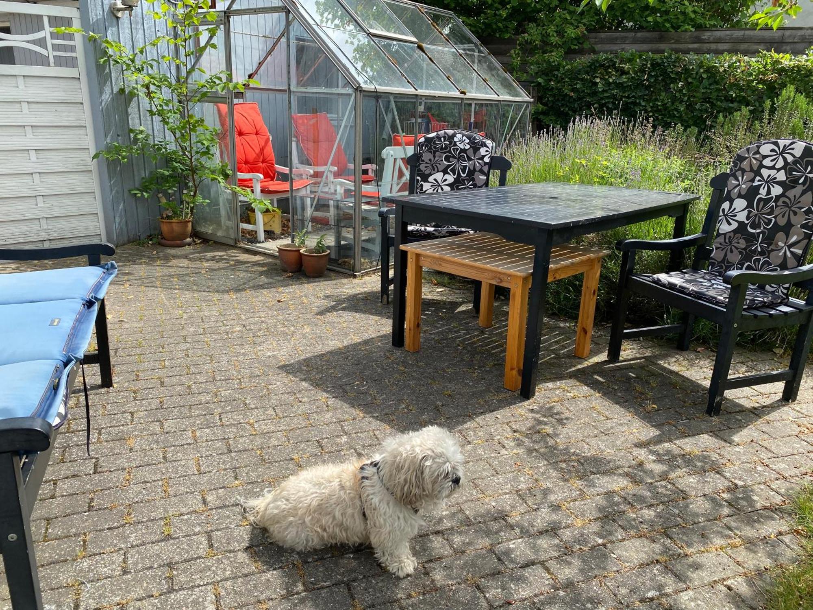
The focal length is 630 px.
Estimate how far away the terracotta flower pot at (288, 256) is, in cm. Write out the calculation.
Opposite edges: (289, 243), (289, 273)
Real span ≈ 31.5 cm
Apparent span = 273 - 243 = 30 px
Distance = focal length * real span / apparent span = 630 * 31.5 / 30 = 661.5 cm
